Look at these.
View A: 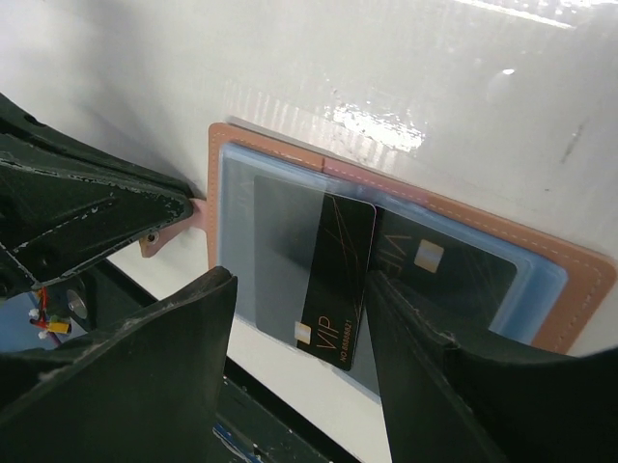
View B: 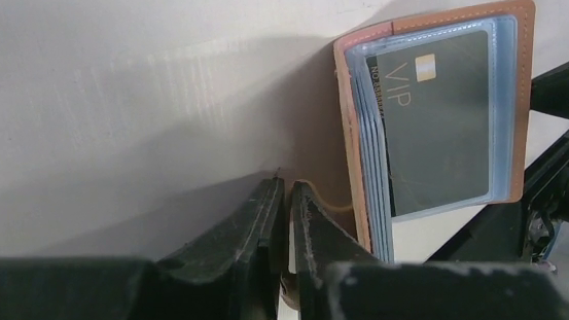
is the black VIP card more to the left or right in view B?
Right.

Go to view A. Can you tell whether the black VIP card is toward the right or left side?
Right.

